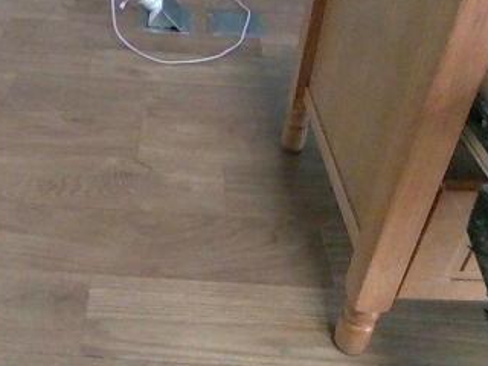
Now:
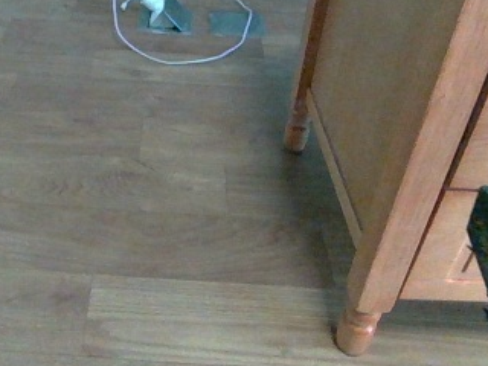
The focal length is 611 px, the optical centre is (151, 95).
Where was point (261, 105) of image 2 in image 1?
[260, 105]
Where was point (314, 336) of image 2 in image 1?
[313, 335]
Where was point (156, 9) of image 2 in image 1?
[154, 9]
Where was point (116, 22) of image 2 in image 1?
[115, 21]
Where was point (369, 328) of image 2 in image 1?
[368, 328]
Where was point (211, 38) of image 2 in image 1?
[209, 38]
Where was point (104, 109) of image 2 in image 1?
[102, 108]
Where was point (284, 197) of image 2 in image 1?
[282, 196]
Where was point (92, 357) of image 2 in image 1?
[90, 357]
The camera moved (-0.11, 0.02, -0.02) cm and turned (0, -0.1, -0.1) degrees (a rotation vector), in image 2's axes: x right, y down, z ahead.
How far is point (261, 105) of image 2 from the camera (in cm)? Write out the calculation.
In image 1: (260, 105)
Lens distortion: small
Corrected for the turn = (260, 105) rotated by (0, 0.1, 0.1) degrees = (261, 105)
Parallax in x = 261 - 261 = 0 px, too small to triangulate
Depth by eye ≈ 108.8 cm
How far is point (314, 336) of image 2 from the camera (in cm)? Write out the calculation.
In image 1: (313, 335)
Lens distortion: small
Corrected for the turn = (313, 335) rotated by (0, 0.1, 0.1) degrees = (314, 335)
Parallax in y = 335 - 336 = -1 px, too small to triangulate
Depth by eye ≈ 69.4 cm
